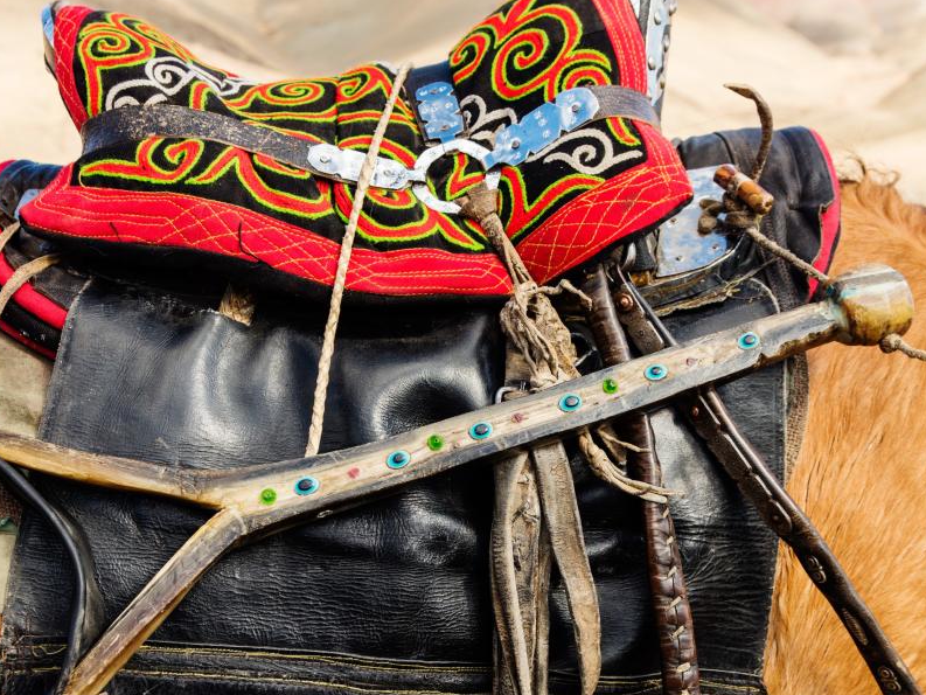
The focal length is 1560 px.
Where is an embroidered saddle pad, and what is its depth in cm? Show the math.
Location: (304, 209)
Edge pixels: (36, 188), (661, 138)
Apparent span = √((661 - 36)² + (188 - 138)²) = 627 px
Physical span ≈ 38.6 cm
Depth = focal length · physical span / apparent span = 1560 · 38.6 / 627 = 96.0 cm
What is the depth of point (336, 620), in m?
0.912
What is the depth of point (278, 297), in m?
0.947
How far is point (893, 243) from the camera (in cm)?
108.1
